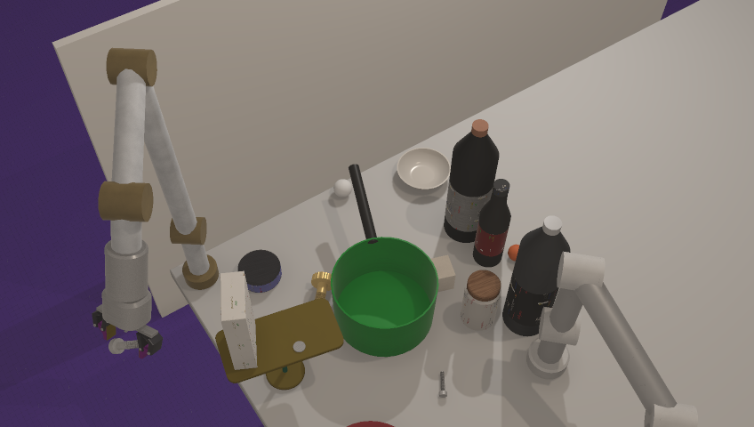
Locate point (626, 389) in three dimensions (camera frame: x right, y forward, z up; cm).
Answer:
(46.1, 154.7, -32.5)

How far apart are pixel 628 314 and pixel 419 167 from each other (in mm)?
543

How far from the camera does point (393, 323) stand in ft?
5.318

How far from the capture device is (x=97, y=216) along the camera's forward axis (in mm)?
2538

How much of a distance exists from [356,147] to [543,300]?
936 mm

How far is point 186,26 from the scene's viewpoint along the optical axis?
1674 mm

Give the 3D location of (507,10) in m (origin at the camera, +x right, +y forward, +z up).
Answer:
(0.353, 2.265, 0.550)

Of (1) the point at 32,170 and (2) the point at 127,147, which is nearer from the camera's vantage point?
(2) the point at 127,147

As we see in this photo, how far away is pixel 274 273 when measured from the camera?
165.0 centimetres

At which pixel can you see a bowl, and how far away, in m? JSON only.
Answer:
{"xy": [423, 168], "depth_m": 1.855}

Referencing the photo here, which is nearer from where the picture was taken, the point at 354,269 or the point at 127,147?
the point at 127,147

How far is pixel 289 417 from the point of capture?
1.508 meters

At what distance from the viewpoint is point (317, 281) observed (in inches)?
64.69

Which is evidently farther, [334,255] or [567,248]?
[334,255]

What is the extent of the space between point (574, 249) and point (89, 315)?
4.490ft

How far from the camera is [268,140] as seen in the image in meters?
2.064

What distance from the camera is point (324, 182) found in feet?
7.654

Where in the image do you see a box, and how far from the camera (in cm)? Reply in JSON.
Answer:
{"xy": [238, 320], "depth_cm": 128.9}

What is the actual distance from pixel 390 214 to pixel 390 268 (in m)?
0.146
